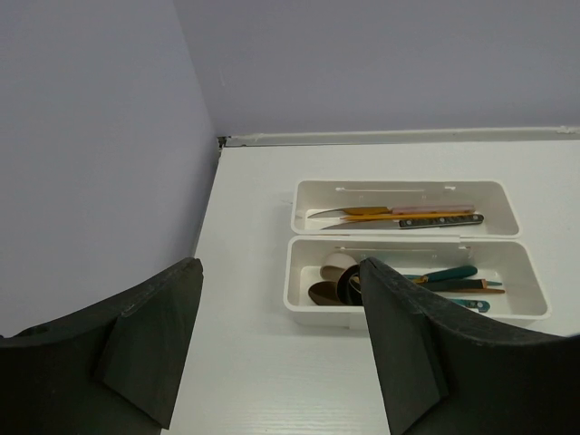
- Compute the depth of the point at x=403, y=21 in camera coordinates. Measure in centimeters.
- 50.9 cm.
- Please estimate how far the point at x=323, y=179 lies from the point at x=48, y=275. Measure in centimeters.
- 32.9 cm.
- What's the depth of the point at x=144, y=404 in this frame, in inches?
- 3.7 in.
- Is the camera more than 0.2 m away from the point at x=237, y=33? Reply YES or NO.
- YES.
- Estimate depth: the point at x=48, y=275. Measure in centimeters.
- 28.6 cm.
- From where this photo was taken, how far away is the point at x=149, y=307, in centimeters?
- 9.7 cm.
